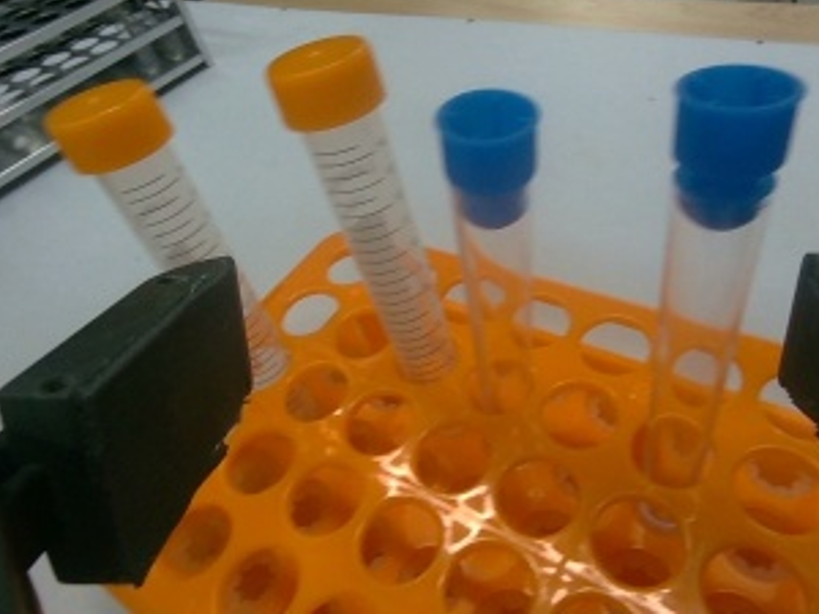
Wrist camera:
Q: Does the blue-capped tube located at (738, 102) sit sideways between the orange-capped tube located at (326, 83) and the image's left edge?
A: no
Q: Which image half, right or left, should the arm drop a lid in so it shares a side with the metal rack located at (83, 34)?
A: left
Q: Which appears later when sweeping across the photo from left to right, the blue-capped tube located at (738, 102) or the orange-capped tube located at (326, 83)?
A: the blue-capped tube
